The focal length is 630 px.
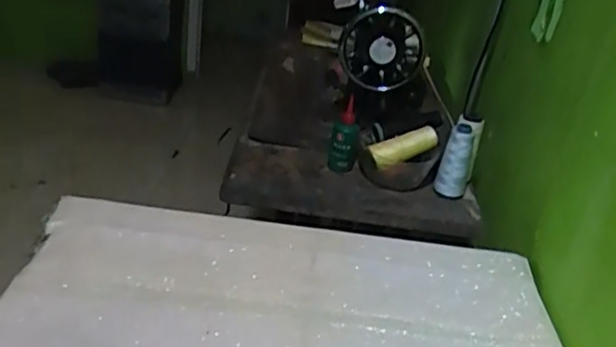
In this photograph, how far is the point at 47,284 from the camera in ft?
2.252

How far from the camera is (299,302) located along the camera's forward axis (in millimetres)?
710

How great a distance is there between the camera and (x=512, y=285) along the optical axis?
748 millimetres

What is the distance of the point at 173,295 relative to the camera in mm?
688

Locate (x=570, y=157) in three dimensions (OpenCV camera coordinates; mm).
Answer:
(313, -19, 754)

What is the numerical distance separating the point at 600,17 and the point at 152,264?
582mm

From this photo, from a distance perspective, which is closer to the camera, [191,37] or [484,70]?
[484,70]

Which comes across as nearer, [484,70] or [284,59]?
[484,70]

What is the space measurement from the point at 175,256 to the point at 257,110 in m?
0.389

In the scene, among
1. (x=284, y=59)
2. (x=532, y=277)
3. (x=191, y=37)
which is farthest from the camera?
(x=191, y=37)

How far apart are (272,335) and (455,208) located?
1.275 ft

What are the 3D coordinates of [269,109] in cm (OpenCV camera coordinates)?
(-6.5, -10.9, 107.0)

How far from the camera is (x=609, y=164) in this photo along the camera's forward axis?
0.650m

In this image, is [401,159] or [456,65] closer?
[401,159]

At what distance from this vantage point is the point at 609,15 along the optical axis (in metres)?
0.693

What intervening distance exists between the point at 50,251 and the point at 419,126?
0.537 m

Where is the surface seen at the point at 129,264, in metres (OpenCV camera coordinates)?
(-0.204, 0.104, 0.720)

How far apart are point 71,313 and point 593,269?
21.41 inches

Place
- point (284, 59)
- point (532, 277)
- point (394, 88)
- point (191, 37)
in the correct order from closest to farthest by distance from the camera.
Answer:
point (532, 277)
point (394, 88)
point (284, 59)
point (191, 37)

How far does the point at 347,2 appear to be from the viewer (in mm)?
1184

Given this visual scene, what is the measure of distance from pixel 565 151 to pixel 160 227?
508 mm

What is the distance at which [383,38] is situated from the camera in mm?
947

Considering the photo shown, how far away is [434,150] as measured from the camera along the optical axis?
36.86 inches
